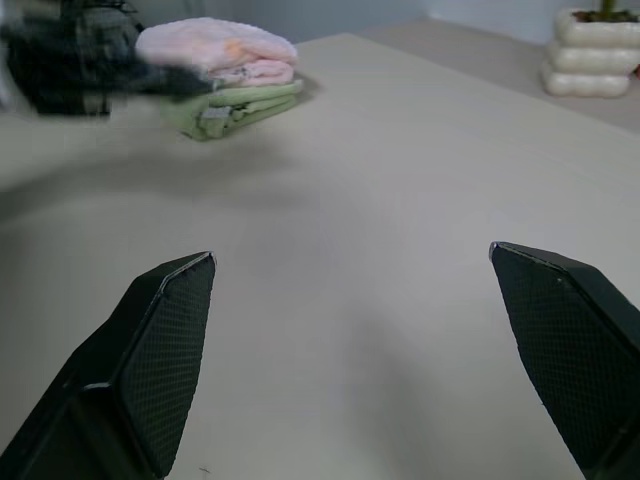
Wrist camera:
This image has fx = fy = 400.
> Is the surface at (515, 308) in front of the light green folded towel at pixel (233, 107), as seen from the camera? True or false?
true
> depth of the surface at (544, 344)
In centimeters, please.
It's about 7.8 cm away.
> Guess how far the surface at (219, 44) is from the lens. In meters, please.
Somewhere near 0.427 m.
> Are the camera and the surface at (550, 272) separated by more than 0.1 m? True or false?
false
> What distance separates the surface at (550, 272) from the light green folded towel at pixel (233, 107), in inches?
Just about 16.6 in.
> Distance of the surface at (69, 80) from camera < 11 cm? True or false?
false
